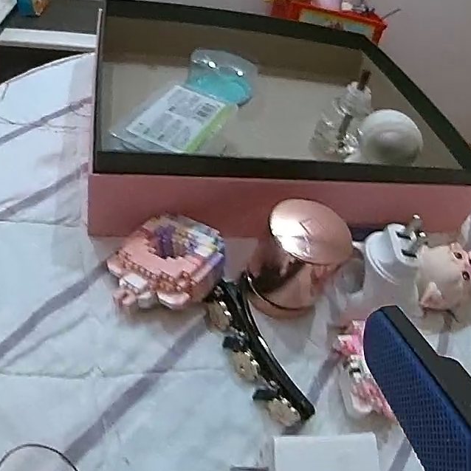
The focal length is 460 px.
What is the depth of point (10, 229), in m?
0.25
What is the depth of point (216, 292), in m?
0.23
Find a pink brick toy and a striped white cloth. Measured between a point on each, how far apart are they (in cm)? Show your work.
Pink brick toy: at (168, 262), depth: about 22.1 cm
Striped white cloth: at (35, 284), depth: about 22.5 cm
Difference in the image plane: about 7.0 cm
Depth difference = 22.5 - 22.1 = 0.4 cm
Straight-line distance = sqrt(difference in the image plane^2 + depth difference^2) = sqrt(7.0^2 + 0.4^2) = 7.0 cm
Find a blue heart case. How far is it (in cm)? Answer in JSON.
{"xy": [220, 74], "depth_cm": 36.9}
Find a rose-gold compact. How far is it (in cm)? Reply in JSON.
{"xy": [301, 255], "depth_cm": 20.9}
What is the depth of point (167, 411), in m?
0.18
